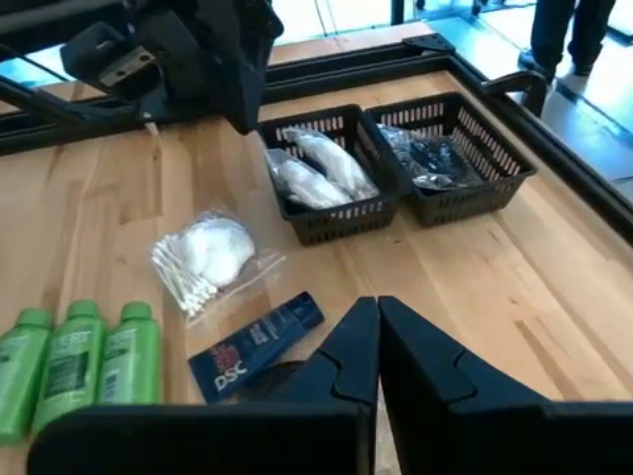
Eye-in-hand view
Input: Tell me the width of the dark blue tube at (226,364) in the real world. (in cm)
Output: I'd estimate 3.2cm.
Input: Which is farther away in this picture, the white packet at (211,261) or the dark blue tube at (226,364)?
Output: That would be the white packet.
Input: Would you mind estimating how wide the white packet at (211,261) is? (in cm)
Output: I'd estimate 8.2cm.
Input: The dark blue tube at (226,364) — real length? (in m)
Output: close to 0.101m
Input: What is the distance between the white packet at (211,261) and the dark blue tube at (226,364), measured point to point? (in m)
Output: The distance is about 0.094m.
